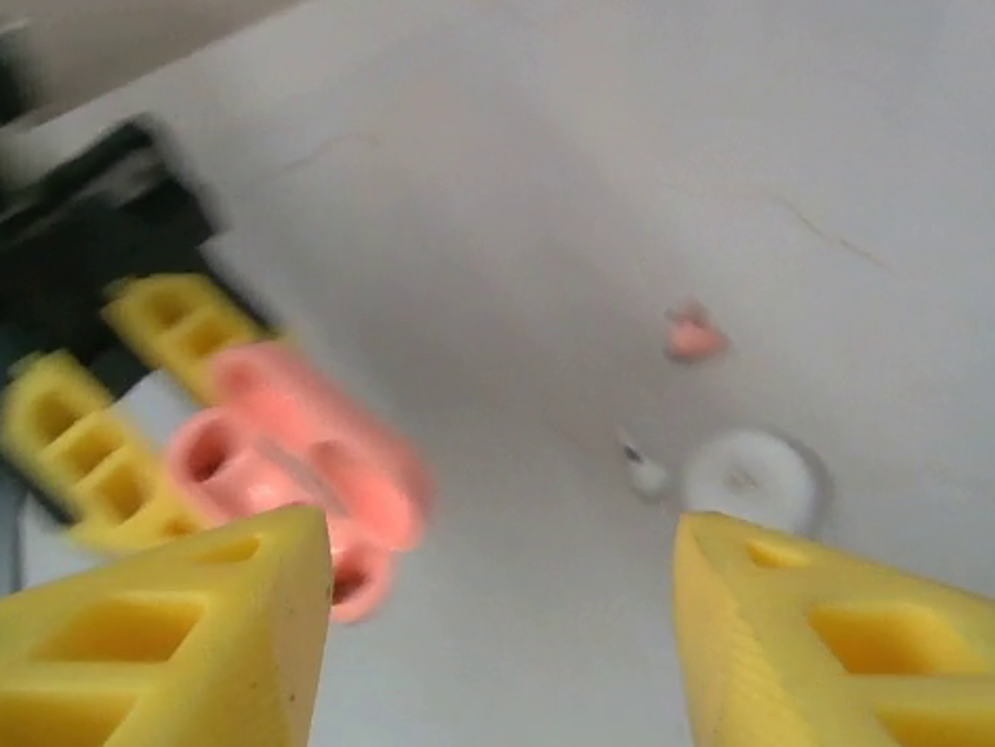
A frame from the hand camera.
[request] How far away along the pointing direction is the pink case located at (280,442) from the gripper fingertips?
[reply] 7.4 cm
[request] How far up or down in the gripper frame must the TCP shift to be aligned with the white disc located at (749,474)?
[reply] Down by 14.2 cm
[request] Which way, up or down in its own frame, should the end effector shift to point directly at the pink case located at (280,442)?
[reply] Down
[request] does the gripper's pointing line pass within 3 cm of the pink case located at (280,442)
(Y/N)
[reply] N
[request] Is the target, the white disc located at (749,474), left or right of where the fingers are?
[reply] Right
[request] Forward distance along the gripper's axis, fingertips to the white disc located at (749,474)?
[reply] 17.2 cm
